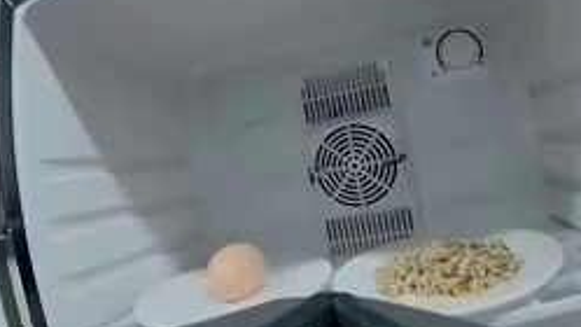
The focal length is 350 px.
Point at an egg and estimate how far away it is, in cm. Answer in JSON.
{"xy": [236, 267], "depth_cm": 23.9}
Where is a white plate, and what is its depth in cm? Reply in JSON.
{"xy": [533, 272], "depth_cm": 19.2}
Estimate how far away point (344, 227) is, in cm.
34.6
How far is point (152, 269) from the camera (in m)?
0.271
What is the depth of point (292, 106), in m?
0.363
